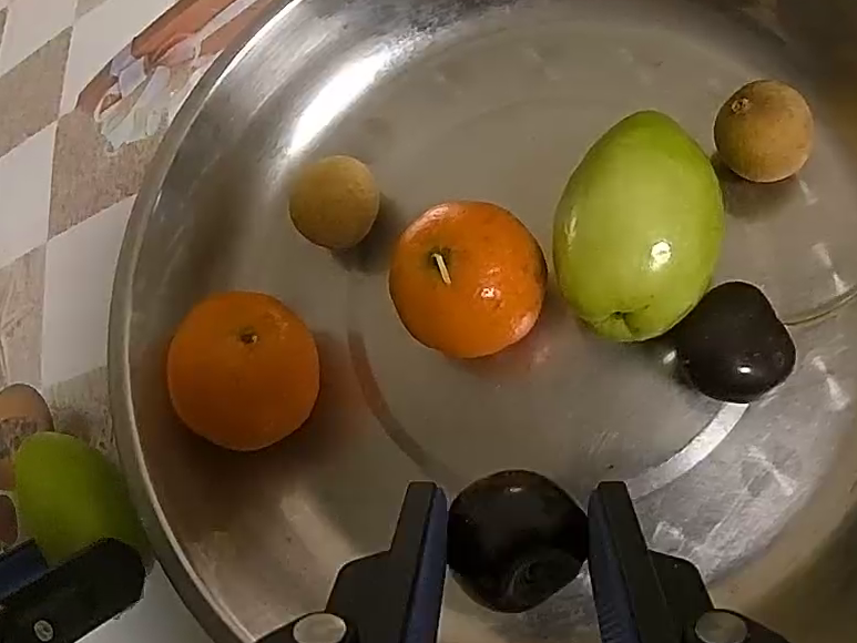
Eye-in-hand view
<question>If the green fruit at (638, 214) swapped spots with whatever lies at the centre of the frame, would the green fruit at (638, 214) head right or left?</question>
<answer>Left</answer>
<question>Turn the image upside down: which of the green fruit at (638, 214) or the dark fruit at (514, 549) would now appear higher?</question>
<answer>The dark fruit</answer>
